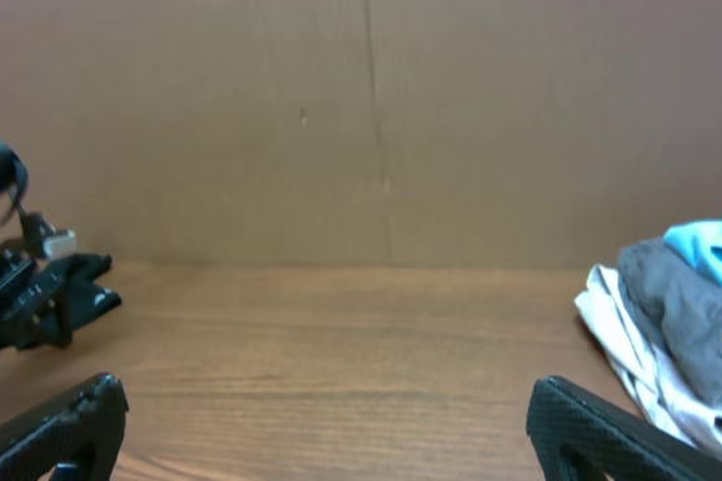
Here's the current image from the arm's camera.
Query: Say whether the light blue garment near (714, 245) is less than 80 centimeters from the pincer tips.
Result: yes
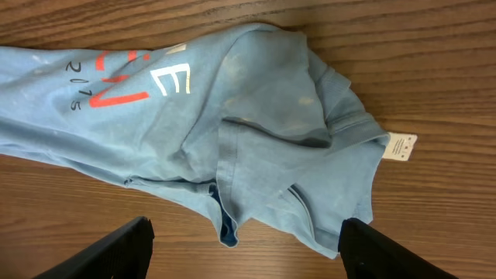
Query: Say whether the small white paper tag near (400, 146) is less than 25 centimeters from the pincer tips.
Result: yes
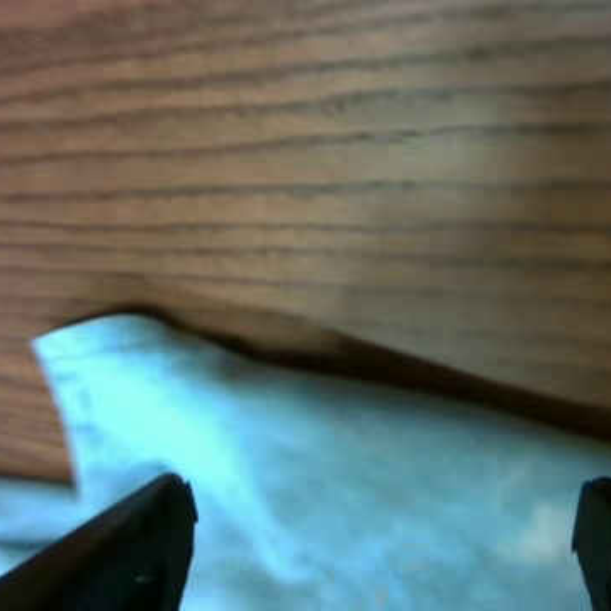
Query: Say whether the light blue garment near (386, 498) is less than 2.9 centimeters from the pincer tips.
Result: no
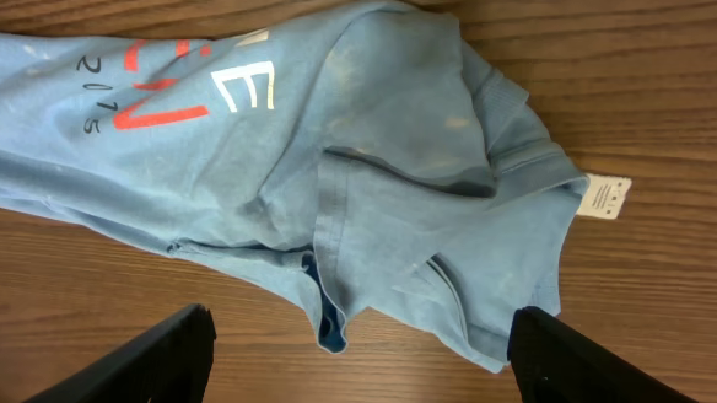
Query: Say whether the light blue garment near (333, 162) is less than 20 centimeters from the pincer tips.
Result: yes
